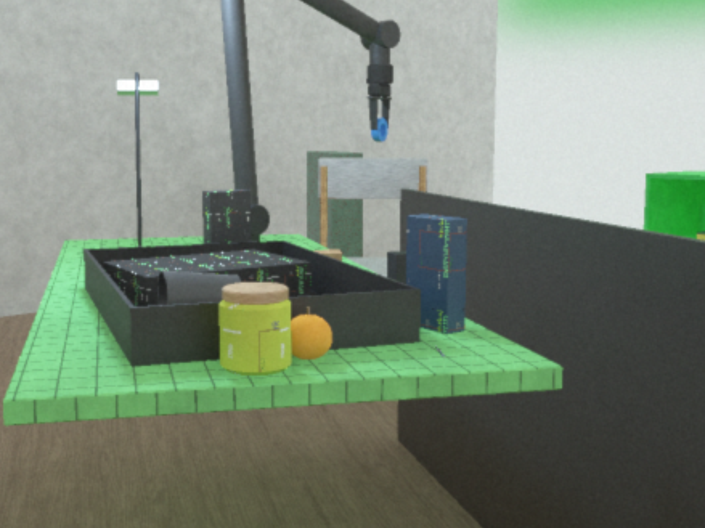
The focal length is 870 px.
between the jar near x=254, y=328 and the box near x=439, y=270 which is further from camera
box
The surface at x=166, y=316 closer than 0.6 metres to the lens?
No.
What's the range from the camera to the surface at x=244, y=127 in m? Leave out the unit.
1.83
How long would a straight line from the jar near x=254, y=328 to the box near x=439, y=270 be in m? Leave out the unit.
0.35
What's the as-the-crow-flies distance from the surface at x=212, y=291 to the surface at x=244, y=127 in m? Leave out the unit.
0.66
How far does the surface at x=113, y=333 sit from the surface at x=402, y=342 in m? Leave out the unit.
0.41
